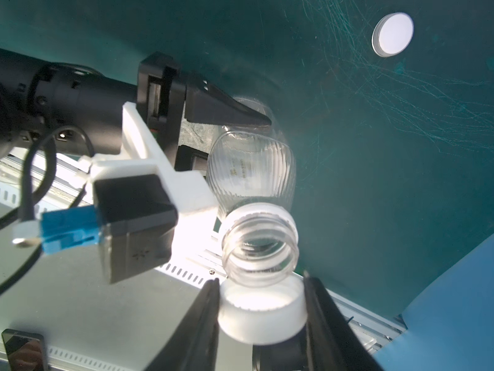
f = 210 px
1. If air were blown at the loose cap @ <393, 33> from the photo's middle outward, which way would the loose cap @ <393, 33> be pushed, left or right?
right
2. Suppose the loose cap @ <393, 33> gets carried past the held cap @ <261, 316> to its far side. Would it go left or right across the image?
left
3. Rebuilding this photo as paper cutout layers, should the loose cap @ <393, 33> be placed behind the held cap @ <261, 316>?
yes
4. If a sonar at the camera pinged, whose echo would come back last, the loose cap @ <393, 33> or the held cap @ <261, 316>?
the loose cap
